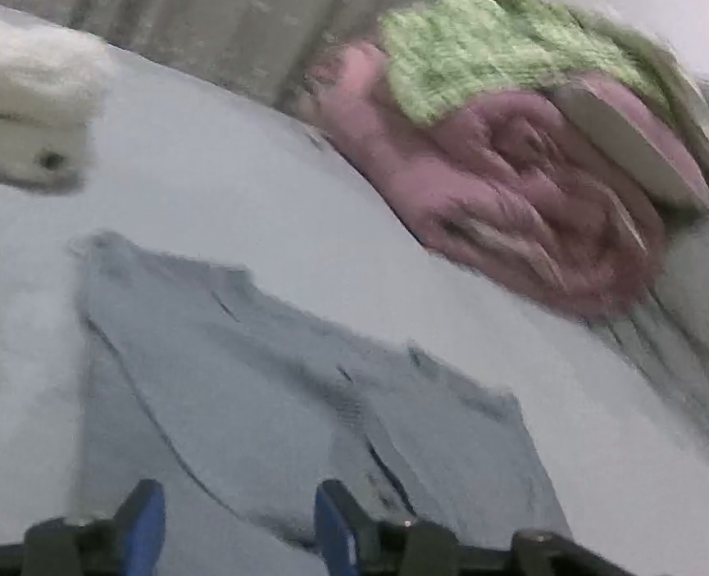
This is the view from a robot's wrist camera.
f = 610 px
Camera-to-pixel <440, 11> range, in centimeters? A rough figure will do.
110 cm

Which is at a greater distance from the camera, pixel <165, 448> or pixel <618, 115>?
pixel <618, 115>

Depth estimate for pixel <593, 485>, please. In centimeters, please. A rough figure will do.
46 cm

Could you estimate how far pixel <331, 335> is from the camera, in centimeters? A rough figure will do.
43 cm

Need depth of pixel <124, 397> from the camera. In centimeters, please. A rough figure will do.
25 cm

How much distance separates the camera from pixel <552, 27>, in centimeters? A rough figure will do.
99 cm

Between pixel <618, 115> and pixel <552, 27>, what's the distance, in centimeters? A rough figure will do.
23 cm

